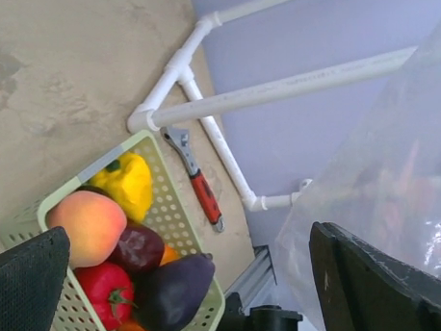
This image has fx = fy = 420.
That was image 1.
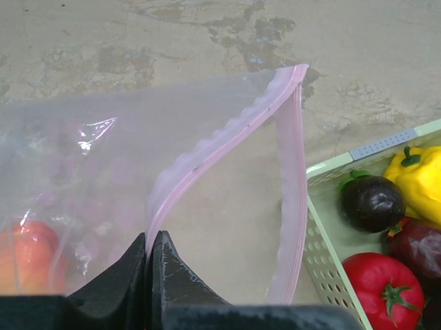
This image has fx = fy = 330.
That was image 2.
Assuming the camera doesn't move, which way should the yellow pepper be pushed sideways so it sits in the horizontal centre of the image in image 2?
Left.
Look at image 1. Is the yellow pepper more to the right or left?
Left.
